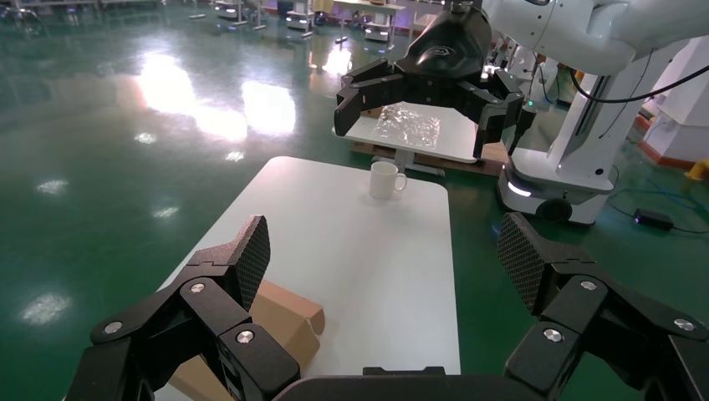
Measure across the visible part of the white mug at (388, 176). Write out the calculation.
Real size ≈ 8.4 cm
Edge pixels: (388, 163), (388, 198)
Size in the image = 198 - 163 = 35 px
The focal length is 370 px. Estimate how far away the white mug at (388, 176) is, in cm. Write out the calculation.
Distance from the camera = focal length * real size / size in the image = 370 * 8.4 / 35 = 88.8 cm
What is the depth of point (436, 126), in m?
1.178
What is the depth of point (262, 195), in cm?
86.5
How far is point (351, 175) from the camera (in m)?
0.961
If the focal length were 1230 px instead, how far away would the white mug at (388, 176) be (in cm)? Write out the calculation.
Distance from the camera = focal length * real size / size in the image = 1230 * 8.4 / 35 = 295.2 cm
